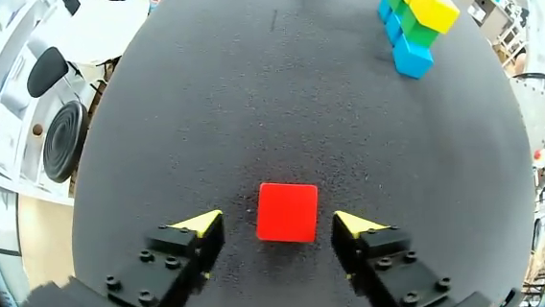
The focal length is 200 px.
width of the red cube at pixel (288, 205)? -> around 3 centimetres
How distant is the blue cube at pixel (414, 59) from the red cube at pixel (288, 205)? -> around 17 centimetres
